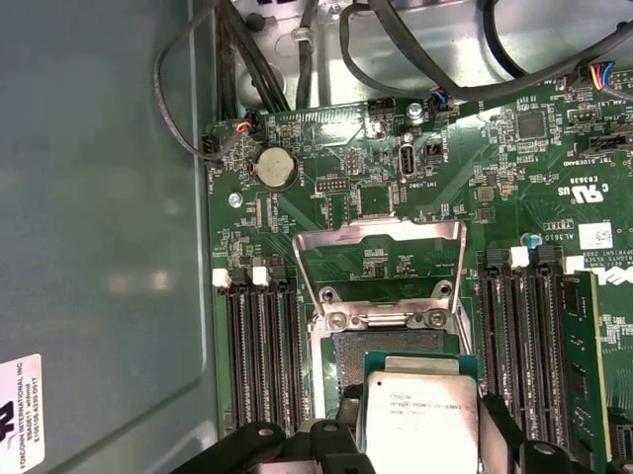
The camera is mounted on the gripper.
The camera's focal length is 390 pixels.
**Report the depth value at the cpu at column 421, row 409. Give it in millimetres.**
Around 143 millimetres.

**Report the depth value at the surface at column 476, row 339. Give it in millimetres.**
Around 173 millimetres.

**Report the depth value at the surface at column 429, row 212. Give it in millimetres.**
Around 179 millimetres.

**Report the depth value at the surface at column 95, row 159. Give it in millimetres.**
Around 130 millimetres.

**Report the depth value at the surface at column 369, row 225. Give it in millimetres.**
Around 176 millimetres.

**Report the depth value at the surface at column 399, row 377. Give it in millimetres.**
Around 147 millimetres.

